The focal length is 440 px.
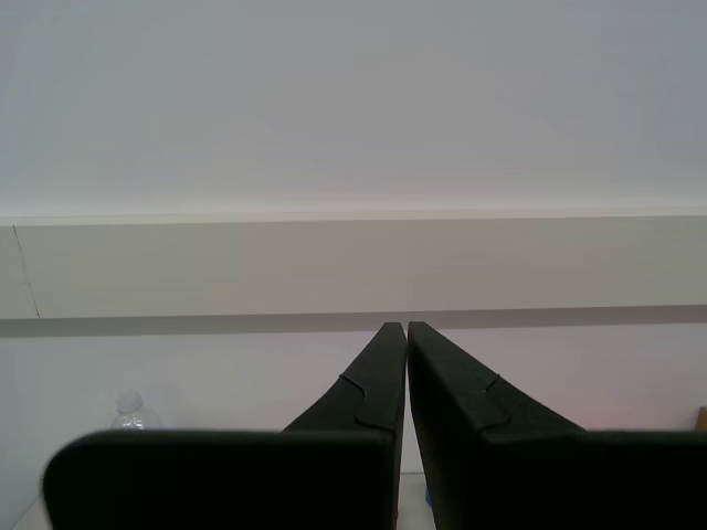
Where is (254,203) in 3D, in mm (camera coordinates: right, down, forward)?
(-111, -68, 486)

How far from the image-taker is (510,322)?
52.9 centimetres

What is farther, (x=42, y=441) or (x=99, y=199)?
(x=42, y=441)

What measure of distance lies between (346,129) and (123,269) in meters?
0.297

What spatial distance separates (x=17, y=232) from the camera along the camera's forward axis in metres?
0.476

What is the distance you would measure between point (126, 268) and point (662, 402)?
2.282 ft

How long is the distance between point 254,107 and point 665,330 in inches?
21.77

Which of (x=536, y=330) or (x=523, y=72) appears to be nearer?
(x=523, y=72)

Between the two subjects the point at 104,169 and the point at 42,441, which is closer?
the point at 104,169

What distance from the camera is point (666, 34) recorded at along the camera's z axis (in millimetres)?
436

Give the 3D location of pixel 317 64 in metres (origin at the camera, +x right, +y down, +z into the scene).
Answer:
(-0.037, -0.203, 0.439)

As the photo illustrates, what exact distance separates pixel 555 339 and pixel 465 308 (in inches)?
4.93

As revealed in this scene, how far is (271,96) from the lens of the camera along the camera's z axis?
0.448m

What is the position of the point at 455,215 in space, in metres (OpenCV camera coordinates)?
(0.113, -0.054, 0.481)

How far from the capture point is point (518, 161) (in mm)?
476

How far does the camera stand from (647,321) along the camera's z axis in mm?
528

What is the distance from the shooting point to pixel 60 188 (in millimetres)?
475

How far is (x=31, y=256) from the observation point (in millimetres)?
486

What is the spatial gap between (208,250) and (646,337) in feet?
1.773

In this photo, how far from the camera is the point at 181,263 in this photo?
0.491m

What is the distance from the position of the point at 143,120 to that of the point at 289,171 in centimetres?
16.1
